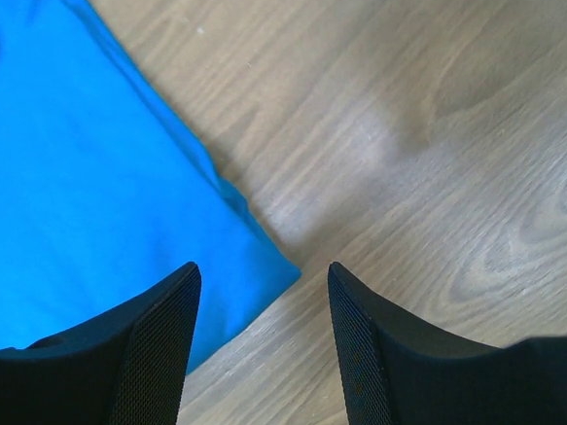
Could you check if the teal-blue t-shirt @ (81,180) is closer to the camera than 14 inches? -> Yes.
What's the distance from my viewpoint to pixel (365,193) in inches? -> 7.3
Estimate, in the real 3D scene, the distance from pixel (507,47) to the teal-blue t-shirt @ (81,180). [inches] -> 8.4
